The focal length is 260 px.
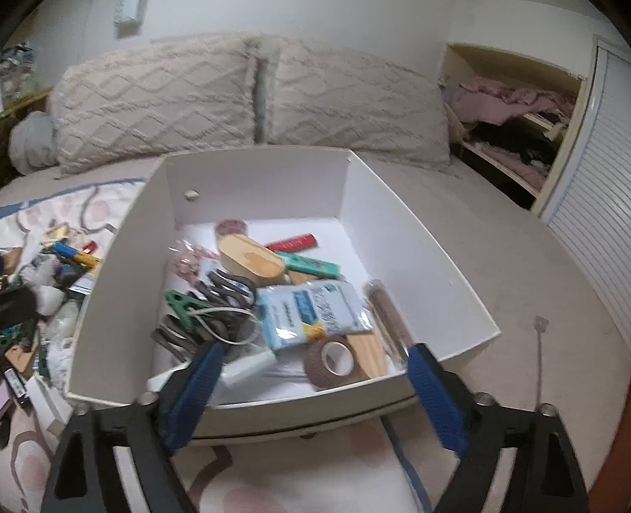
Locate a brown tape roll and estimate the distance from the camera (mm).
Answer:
(335, 360), 202 mm

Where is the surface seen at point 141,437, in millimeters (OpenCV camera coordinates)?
(-49, 49, 47)

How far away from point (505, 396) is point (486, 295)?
0.579 feet

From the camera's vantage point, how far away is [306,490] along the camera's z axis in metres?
0.132

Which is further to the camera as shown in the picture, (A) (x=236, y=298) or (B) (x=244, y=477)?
(A) (x=236, y=298)

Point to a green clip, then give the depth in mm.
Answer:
(180,304), 188 mm

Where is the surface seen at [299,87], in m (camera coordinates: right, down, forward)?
(-0.046, -0.480, 0.620)

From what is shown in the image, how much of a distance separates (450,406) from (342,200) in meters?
0.355

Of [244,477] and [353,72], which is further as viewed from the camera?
[353,72]

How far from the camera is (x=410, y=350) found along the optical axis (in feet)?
0.331

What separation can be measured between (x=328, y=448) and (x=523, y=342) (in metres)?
0.332

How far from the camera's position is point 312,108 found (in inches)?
25.64

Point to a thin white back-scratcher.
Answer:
(538,352)

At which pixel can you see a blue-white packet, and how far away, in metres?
[310, 312], 0.231 metres

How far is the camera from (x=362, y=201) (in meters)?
0.329

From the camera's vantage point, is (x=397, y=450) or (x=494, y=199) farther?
(x=494, y=199)

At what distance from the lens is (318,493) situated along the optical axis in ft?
0.430

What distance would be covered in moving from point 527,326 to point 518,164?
84.9 cm

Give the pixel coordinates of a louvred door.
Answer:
(608,247)

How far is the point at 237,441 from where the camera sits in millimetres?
144

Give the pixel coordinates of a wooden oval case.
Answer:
(251, 258)

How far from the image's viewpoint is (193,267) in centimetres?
27.4

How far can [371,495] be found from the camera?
0.128 meters
